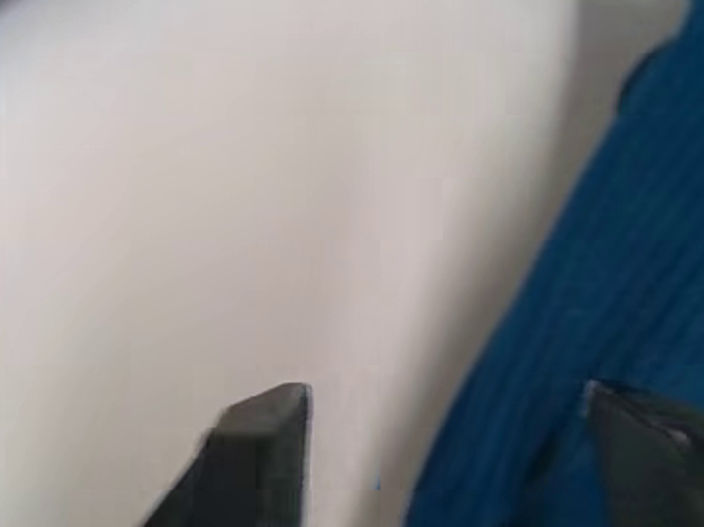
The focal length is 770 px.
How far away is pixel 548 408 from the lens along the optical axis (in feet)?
0.318

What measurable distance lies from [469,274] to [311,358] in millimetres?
33

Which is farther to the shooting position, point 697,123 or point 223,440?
point 697,123

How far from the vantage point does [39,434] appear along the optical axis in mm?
129

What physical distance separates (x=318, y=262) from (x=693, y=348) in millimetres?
68

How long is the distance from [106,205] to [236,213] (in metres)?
0.025

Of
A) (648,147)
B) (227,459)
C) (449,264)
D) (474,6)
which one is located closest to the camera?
(227,459)

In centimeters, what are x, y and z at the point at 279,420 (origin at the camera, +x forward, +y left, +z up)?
(8.1, 0.8, -1.7)

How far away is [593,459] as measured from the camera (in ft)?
0.321

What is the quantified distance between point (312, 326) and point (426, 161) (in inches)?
1.69

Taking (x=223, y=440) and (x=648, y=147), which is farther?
(x=648, y=147)

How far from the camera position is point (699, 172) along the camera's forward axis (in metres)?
0.116

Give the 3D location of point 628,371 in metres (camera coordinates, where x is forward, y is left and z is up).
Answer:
(0.102, -0.037, -0.015)

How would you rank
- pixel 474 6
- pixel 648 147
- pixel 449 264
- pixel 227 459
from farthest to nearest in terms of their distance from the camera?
pixel 474 6 > pixel 449 264 > pixel 648 147 > pixel 227 459

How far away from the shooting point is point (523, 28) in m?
0.178

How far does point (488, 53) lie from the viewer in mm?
173

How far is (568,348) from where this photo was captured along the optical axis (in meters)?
0.101

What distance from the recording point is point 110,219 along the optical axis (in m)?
0.150

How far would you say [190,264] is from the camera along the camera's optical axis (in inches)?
5.71

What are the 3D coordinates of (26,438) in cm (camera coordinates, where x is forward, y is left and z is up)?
(12.8, 5.4, -2.9)

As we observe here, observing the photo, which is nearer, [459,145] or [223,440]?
[223,440]

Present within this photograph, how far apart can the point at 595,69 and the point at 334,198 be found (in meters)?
0.067

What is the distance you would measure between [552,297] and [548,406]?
1.5cm
